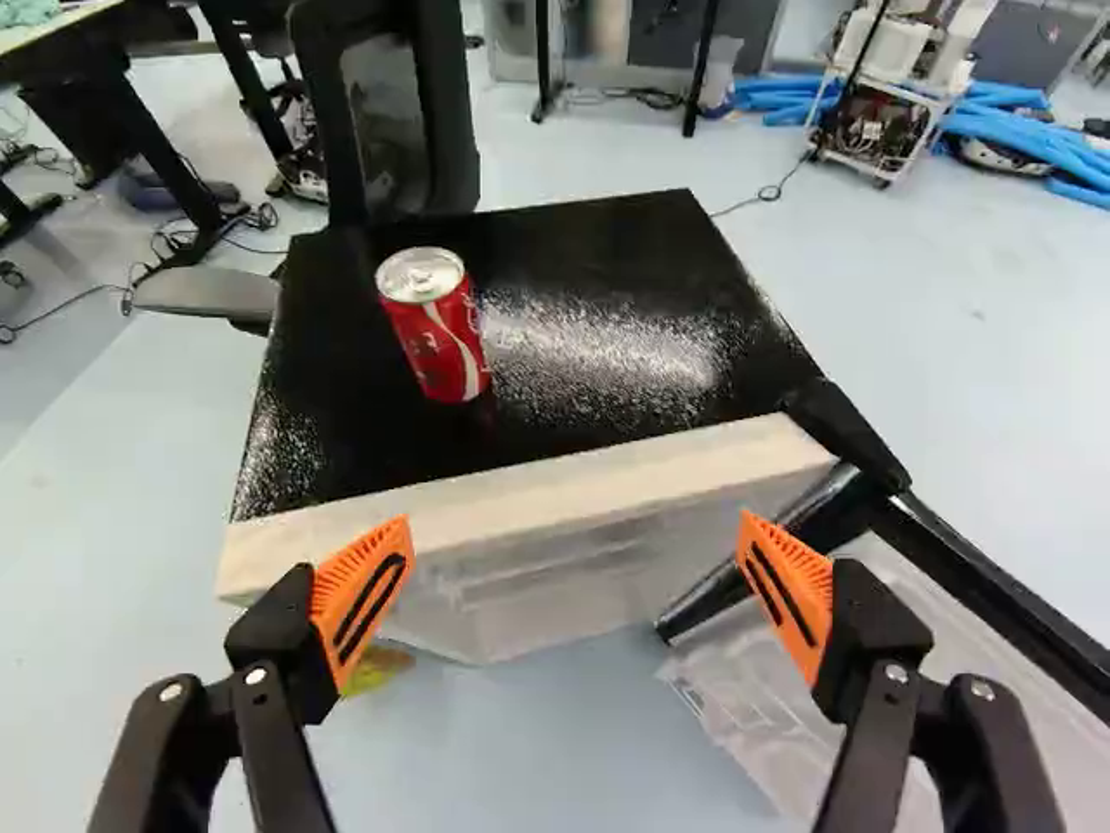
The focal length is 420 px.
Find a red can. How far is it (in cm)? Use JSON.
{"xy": [425, 287], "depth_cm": 26.6}
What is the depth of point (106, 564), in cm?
101.4
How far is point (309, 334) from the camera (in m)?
0.38
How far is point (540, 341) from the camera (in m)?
0.38
